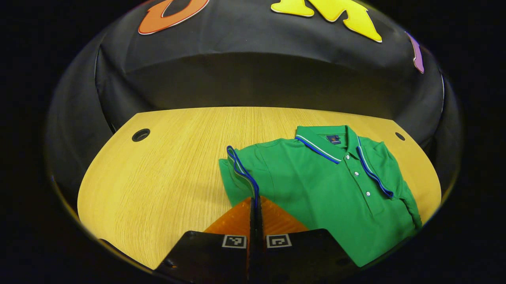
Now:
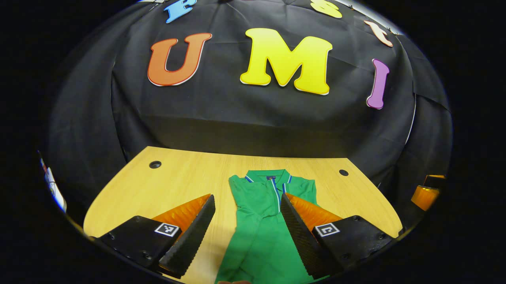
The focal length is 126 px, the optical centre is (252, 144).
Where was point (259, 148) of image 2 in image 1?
[305, 97]
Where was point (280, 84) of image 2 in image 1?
[328, 19]
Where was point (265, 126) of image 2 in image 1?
[315, 62]
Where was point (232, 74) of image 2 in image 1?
[259, 4]
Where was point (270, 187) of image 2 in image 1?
[346, 152]
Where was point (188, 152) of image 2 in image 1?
[193, 110]
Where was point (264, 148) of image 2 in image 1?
[313, 96]
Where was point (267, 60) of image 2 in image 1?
out of view
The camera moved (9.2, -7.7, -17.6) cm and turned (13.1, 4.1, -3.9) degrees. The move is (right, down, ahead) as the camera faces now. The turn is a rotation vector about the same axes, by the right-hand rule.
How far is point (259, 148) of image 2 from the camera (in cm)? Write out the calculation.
Match in image 1: (305, 97)
Lens distortion: too large to triangulate
Depth by eye ≈ 48.2 cm
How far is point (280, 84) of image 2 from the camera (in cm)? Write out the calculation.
Match in image 1: (328, 19)
Lens distortion: too large to triangulate
Depth by eye ≈ 35.4 cm
